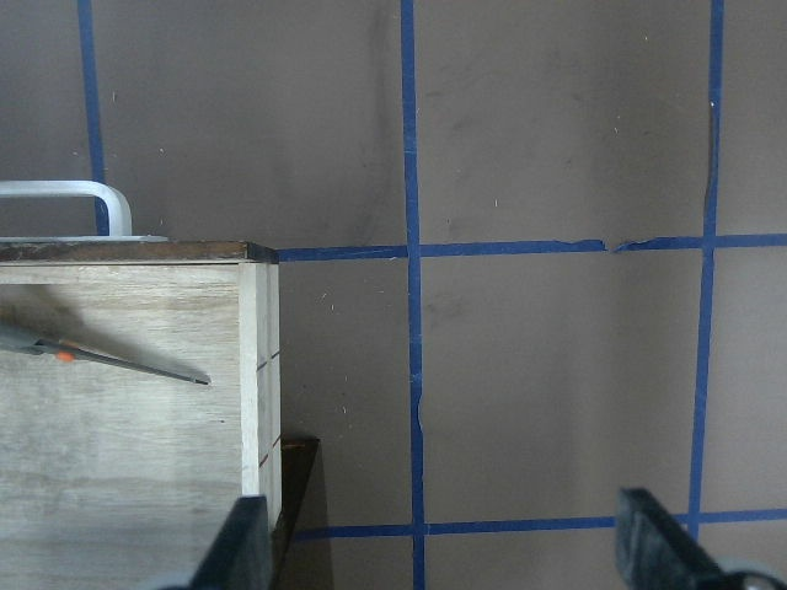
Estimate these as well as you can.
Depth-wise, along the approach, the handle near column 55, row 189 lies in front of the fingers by 6.6 inches.
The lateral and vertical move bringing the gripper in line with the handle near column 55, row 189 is 8.0 inches left and 4.0 inches up.
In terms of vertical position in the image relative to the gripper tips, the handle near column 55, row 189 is further up.
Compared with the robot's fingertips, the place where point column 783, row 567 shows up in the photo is lower.
